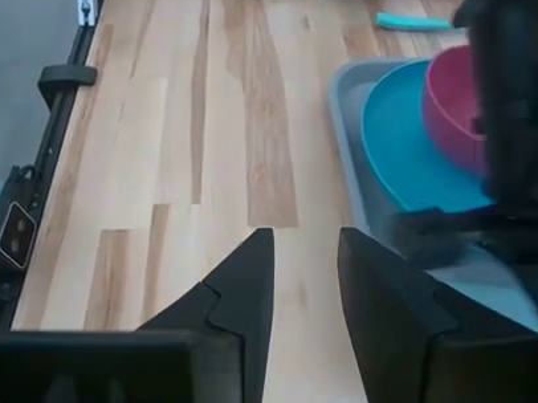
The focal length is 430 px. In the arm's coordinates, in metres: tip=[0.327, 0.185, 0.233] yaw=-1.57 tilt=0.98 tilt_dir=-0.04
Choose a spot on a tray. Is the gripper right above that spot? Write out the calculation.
Tray: pixel (350, 127)
Spot straight below the gripper: (255, 396)
Error right in the picture ≈ 0.098 m
Error up in the picture ≈ 0.264 m
Picture right, in the arm's axes = (cos(yaw), sin(yaw)) = (cos(-1.57), sin(-1.57)) = (0.001, -1.000)
Picture up, in the arm's axes = (-sin(yaw), cos(yaw)) = (1.000, 0.001)
Move = error right · picture right + error up · picture up = 0.098 · (0.001, -1.000) + 0.264 · (1.000, 0.001) = (0.264, -0.098) m
Goal = tip + move = (0.327, 0.185) + (0.264, -0.098) = (0.591, 0.087) m
Distance to move = √(0.264² + (-0.098)²) = 0.282 m
Lined up (within 0.02 m)? 0.282 ≥ 0.02, so no
